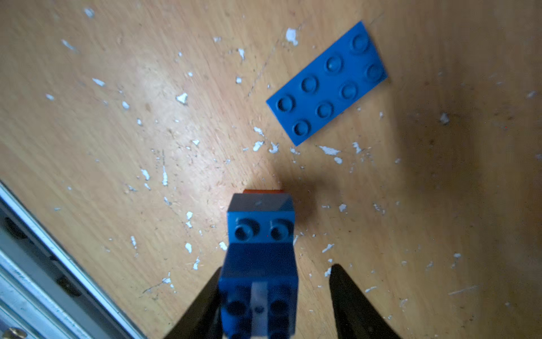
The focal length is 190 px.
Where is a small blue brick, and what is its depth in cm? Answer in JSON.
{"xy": [347, 71], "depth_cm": 10.4}
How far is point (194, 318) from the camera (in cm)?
6.6
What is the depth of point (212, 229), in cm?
15.5
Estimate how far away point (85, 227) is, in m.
0.15
